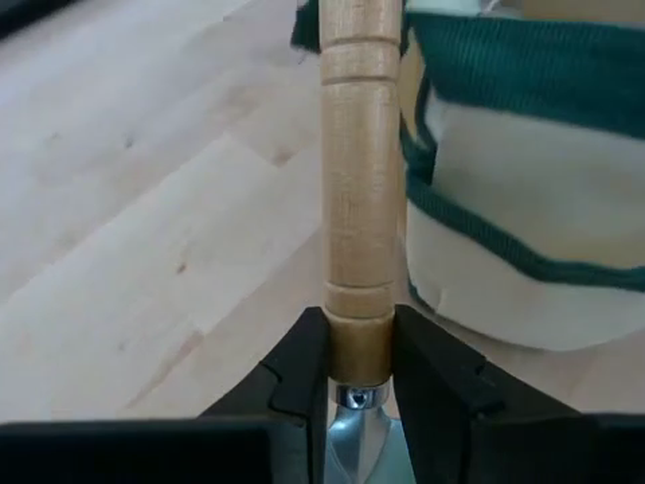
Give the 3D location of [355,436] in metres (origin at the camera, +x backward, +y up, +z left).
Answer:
(-0.099, -0.045, -0.008)

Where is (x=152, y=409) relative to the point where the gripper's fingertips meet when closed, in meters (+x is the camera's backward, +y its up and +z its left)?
(-0.082, -0.055, 0.084)

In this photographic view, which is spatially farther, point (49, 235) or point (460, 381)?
point (49, 235)

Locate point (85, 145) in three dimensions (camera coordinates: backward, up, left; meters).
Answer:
(-0.272, 0.061, 0.151)

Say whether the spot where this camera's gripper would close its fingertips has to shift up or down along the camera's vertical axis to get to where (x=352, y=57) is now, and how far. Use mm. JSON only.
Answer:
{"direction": "up", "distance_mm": 57}

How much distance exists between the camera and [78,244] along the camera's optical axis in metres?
0.23

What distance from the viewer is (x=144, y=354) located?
8.04 inches

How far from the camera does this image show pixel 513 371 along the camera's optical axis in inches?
7.96

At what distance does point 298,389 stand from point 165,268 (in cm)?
18.1

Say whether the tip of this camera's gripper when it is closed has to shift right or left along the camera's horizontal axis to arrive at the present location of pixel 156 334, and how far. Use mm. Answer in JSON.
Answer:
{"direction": "left", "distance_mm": 89}

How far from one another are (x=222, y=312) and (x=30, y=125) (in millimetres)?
192

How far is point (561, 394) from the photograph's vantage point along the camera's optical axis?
0.647 feet

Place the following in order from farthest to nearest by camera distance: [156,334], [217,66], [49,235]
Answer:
1. [217,66]
2. [49,235]
3. [156,334]

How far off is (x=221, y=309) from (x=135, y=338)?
0.04 m

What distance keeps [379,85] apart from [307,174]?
17.6cm

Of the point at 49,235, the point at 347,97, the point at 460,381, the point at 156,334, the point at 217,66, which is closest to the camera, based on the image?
the point at 460,381

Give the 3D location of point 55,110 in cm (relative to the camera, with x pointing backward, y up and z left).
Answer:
(-28.8, 8.8, 18.0)

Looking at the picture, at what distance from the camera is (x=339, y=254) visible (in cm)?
9.4

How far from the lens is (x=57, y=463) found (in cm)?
3.6

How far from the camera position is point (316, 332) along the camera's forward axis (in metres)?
0.09

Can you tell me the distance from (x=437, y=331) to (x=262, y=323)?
136 millimetres

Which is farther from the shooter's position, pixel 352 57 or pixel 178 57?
pixel 178 57

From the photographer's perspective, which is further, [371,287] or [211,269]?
[211,269]

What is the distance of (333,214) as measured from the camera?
0.09m

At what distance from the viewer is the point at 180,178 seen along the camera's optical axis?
25.9cm

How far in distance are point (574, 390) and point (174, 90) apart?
294mm

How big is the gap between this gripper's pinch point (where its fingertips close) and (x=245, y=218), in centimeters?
14.8
